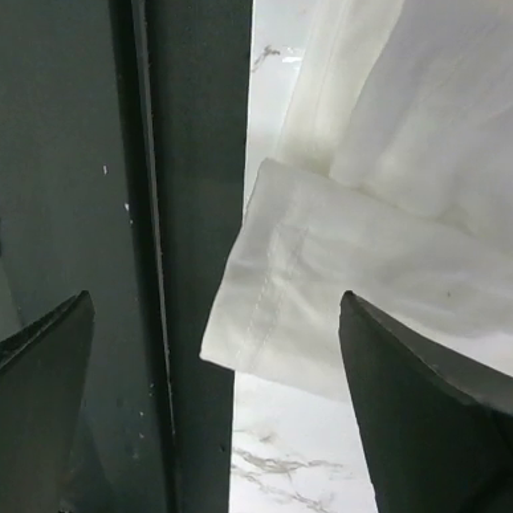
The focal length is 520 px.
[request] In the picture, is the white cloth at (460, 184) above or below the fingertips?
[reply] The white cloth at (460, 184) appears above the fingertips in the picture.
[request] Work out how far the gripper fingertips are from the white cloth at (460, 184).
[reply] That's about 0.078 metres.
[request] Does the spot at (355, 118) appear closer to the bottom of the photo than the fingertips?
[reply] No.
